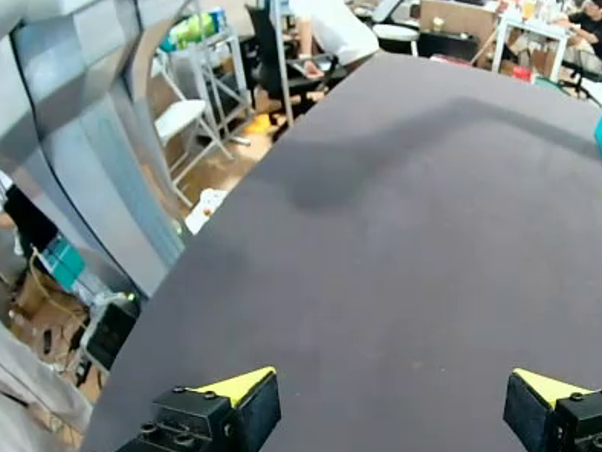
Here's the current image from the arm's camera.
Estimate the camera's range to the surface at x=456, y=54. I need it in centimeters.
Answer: Its depth is about 209.8 centimeters.
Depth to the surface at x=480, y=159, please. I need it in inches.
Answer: Approximately 19.0 inches.
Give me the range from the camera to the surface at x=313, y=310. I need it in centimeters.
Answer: Roughly 35.2 centimeters from the viewpoint.
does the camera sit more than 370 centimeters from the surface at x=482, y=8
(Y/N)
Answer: N.
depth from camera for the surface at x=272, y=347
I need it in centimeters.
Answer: Its depth is about 33.1 centimeters.
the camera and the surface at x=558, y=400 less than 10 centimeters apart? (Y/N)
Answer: Y.
